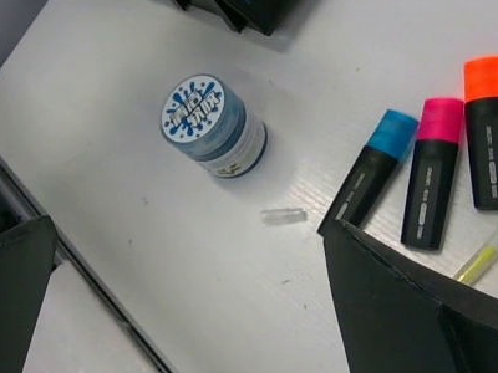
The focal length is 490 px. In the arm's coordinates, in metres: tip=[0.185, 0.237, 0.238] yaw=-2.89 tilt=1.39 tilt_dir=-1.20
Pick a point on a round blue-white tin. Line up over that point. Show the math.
Round blue-white tin: pixel (212, 126)
Spot straight below the gripper: (383, 332)
Offset right in the picture ≈ -0.083 m
Offset up in the picture ≈ 0.144 m
Picture right, in the arm's axes = (cos(yaw), sin(yaw)) = (cos(-2.89), sin(-2.89)) = (-0.969, -0.249)
Picture up, in the arm's axes = (-sin(yaw), cos(yaw)) = (0.249, -0.969)
Move = offset right × picture right + offset up × picture up = -0.083 × (-0.969, -0.249) + 0.144 × (0.249, -0.969) = (0.116, -0.119) m
Target = tip + move = (0.185, 0.237) + (0.116, -0.119) = (0.301, 0.118) m
Length of the move = √(0.116² + (-0.119)²) = 0.166 m
Lined up before moving (within 0.02 m)? 0.166 ≥ 0.02, so no
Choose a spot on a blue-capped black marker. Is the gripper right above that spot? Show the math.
Blue-capped black marker: pixel (374, 167)
Spot straight below the gripper: (383, 332)
Offset right in the picture ≈ 0.016 m
Offset up in the picture ≈ 0.109 m
Picture right, in the arm's axes = (cos(yaw), sin(yaw)) = (cos(-2.89), sin(-2.89)) = (-0.969, -0.249)
Picture up, in the arm's axes = (-sin(yaw), cos(yaw)) = (0.249, -0.969)
Move = offset right × picture right + offset up × picture up = 0.016 × (-0.969, -0.249) + 0.109 × (0.249, -0.969) = (0.012, -0.110) m
Target = tip + move = (0.185, 0.237) + (0.012, -0.110) = (0.197, 0.127) m
Length of the move = √(0.012² + (-0.110)²) = 0.111 m
Lined up (within 0.02 m)? 0.111 ≥ 0.02, so no
